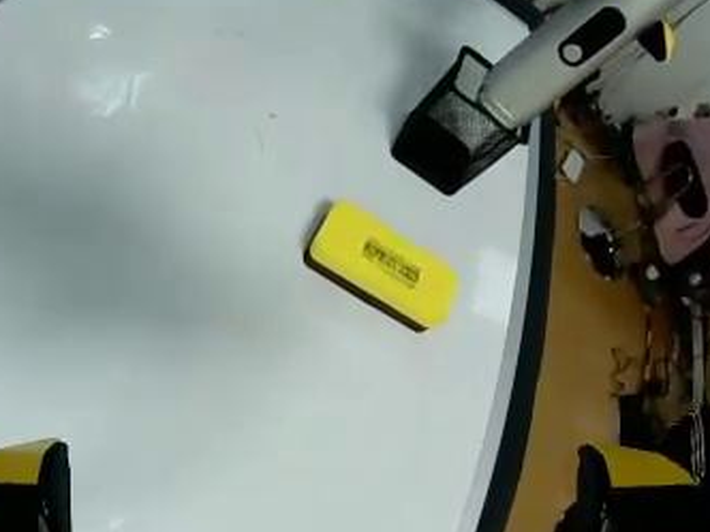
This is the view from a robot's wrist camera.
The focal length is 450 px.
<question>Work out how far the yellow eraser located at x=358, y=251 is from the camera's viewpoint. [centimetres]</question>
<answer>roughly 30.8 centimetres</answer>
